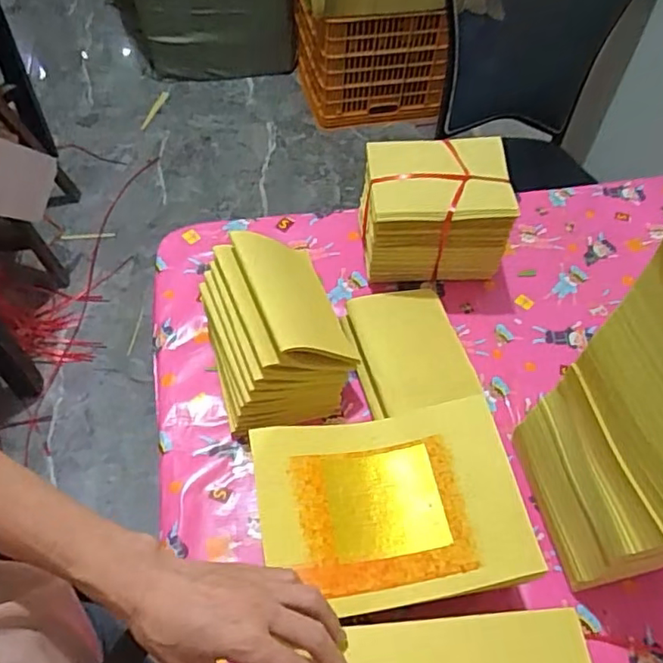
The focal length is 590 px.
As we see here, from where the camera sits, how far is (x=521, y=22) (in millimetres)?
1189

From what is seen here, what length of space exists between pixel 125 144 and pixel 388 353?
156.6 cm

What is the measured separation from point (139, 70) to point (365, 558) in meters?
2.142

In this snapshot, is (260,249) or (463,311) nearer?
(260,249)

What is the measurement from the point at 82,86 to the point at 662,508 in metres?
2.201

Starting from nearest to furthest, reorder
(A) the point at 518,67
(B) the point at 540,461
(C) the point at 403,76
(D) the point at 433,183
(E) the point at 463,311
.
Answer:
(B) the point at 540,461
(D) the point at 433,183
(E) the point at 463,311
(A) the point at 518,67
(C) the point at 403,76

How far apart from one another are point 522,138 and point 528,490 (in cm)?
100.9

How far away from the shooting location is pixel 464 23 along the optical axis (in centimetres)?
117.9

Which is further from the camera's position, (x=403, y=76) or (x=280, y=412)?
(x=403, y=76)

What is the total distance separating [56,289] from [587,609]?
152.1 centimetres

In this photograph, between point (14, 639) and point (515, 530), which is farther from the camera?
point (515, 530)

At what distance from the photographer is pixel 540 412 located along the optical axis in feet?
1.911

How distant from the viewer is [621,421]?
18.23 inches

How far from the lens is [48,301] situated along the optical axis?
160.1cm

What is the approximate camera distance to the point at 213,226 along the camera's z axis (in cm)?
77.7

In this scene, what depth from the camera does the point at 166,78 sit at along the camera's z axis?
6.694 ft

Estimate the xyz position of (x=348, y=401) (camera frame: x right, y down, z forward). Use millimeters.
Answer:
(19, 78, 659)

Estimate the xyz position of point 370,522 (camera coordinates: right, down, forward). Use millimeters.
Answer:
(33, 164, 507)

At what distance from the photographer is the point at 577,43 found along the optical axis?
1242mm

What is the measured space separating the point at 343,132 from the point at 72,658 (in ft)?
5.877

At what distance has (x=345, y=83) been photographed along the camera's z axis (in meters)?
1.838

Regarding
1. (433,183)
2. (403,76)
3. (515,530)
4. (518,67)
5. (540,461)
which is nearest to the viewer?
(515,530)

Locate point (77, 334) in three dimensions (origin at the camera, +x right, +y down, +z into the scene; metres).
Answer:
(-0.671, 0.007, 1.562)
